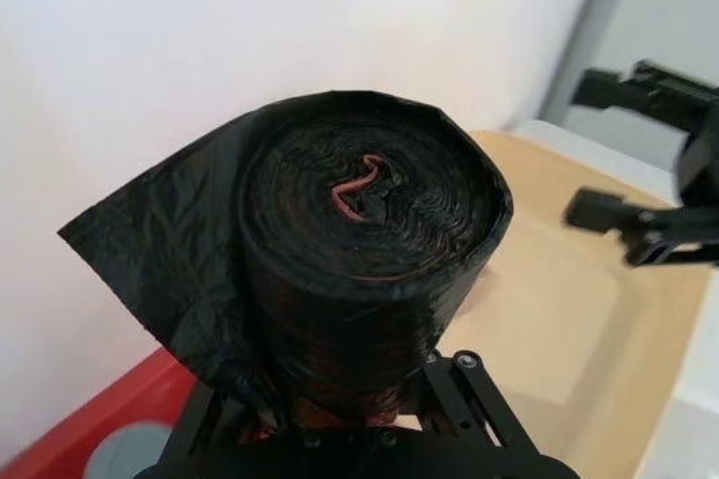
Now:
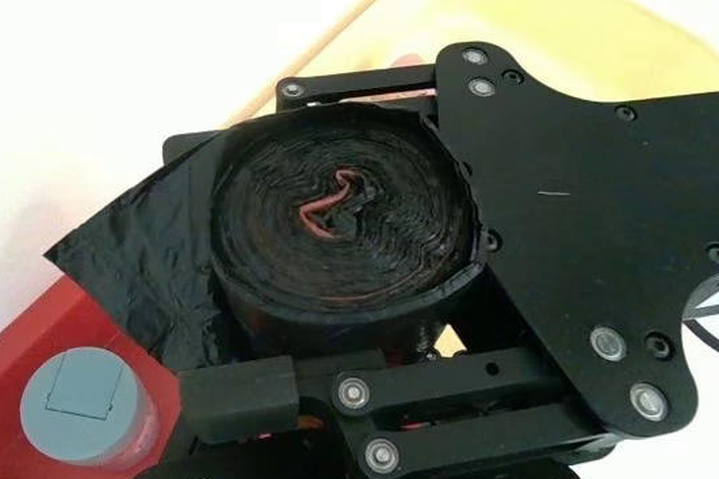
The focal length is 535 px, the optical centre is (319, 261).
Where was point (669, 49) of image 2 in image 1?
hidden
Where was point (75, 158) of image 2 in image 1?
hidden
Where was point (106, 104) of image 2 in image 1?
hidden
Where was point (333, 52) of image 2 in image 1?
hidden
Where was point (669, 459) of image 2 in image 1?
out of view
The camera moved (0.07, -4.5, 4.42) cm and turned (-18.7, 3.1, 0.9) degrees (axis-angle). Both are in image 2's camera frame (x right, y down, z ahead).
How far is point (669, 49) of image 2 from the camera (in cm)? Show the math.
Match in image 1: hidden, so can't triangulate
Estimated depth ~ 45.2 cm
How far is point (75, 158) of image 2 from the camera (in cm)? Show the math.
Match in image 1: hidden, so can't triangulate
Estimated depth ~ 23.8 cm
